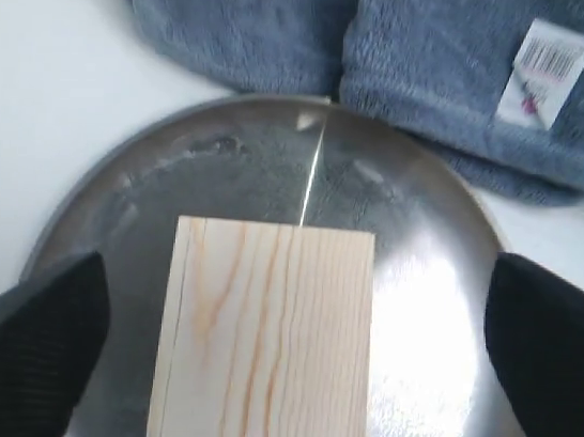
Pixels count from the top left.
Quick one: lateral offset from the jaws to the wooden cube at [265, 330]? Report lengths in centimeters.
left by 1.0 centimeters
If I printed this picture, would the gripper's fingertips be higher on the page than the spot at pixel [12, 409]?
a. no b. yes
b.
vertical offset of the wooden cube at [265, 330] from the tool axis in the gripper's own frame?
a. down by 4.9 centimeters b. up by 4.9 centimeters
a.
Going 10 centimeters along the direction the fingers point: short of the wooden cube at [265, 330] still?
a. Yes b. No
b.
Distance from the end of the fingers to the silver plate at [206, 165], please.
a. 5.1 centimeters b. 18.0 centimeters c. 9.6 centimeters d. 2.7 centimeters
b.
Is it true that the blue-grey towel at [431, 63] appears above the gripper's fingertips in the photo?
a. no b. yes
b.
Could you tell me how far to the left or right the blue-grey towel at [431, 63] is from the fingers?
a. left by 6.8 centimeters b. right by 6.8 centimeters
b.
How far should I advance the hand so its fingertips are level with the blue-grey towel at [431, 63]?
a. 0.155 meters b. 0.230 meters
a.
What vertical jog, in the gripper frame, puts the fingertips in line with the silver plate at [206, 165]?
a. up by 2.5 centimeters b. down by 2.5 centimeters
b.
